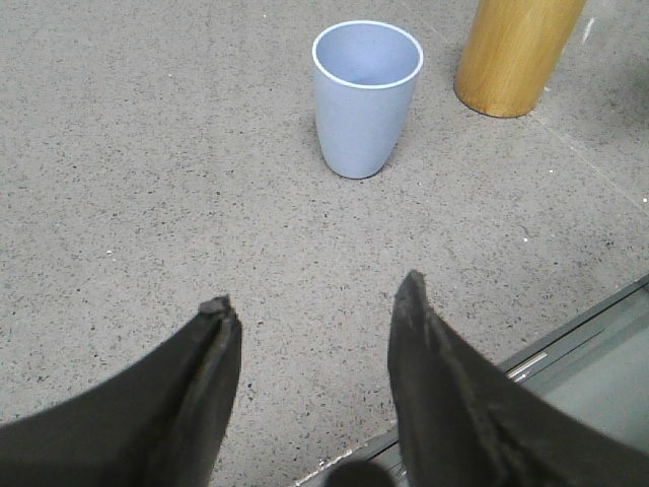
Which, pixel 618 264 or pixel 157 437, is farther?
pixel 618 264

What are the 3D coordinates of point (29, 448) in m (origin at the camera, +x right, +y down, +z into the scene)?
(-0.036, 0.028, 0.061)

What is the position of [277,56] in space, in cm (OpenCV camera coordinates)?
(-5.0, -17.1, 52.0)

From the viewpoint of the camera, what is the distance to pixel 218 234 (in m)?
0.38

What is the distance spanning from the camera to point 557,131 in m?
0.46

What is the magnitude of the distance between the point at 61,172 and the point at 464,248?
0.33 meters

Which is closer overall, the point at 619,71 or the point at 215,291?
the point at 215,291

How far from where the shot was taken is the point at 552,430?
0.07 meters

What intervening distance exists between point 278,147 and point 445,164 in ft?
0.48

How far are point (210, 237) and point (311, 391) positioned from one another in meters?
0.14

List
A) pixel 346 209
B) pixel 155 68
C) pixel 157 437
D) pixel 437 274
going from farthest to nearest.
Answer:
pixel 155 68 > pixel 346 209 > pixel 437 274 > pixel 157 437

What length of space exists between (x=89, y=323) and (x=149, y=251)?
0.209ft

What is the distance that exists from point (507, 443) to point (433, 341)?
3.0 centimetres

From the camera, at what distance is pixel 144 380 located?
3.11 inches

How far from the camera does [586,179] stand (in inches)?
16.88

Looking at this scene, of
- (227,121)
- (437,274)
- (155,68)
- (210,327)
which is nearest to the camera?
(210,327)

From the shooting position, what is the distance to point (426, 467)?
9.4 centimetres

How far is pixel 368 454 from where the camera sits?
0.976 feet

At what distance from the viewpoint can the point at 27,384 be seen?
308 mm

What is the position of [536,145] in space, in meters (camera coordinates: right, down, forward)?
(0.191, -0.068, 0.452)

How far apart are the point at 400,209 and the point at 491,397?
0.33m

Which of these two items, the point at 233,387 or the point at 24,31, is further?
the point at 24,31

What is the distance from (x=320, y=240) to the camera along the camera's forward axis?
1.245 feet
